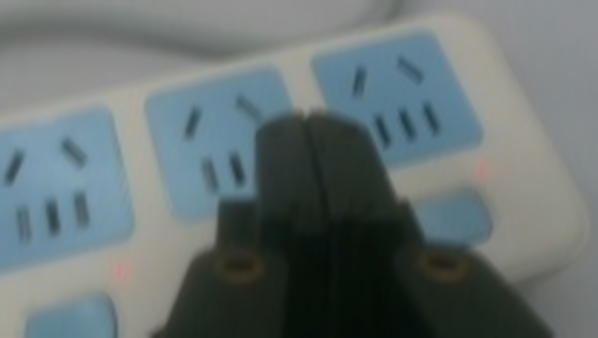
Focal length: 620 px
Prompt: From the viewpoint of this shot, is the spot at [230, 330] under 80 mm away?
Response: Yes.

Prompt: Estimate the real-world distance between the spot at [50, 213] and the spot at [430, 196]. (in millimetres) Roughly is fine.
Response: 84

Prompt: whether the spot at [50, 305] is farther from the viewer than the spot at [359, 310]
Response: Yes.

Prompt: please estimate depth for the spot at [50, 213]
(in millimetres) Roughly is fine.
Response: 134

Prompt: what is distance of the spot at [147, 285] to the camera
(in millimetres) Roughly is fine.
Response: 130

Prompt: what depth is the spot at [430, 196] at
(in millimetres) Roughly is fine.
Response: 143

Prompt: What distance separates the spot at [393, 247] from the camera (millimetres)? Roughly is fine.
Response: 80

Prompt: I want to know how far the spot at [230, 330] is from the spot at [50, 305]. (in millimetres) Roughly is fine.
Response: 79

